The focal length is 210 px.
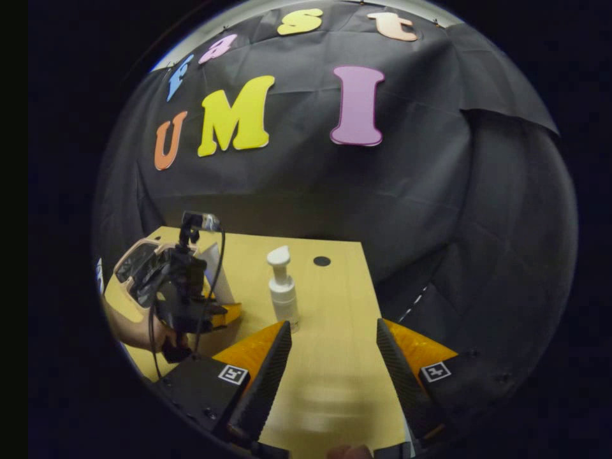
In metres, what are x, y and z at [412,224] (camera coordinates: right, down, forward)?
(0.405, -0.029, 0.732)

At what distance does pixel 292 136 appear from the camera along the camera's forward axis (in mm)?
646

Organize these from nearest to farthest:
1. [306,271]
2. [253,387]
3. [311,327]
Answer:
[253,387], [311,327], [306,271]

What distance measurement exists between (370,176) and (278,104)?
1.428ft

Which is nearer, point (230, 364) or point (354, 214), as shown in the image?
point (230, 364)

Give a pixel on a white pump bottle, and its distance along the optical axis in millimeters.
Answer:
[282,290], 346 millimeters

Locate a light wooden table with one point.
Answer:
(334, 357)

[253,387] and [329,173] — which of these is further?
[329,173]

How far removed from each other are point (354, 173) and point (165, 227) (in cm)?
92.9

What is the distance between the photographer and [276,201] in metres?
0.77

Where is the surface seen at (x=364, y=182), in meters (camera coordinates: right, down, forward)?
(0.198, -0.189, 0.693)

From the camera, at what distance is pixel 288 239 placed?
0.81 m

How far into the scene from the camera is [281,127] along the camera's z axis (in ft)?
2.09

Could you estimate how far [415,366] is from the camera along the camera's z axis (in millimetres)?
69

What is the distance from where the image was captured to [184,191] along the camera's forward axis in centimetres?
79.3

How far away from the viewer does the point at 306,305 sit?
0.49 metres

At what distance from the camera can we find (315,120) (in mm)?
611

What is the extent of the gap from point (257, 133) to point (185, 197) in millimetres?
439

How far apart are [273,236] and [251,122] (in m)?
0.51
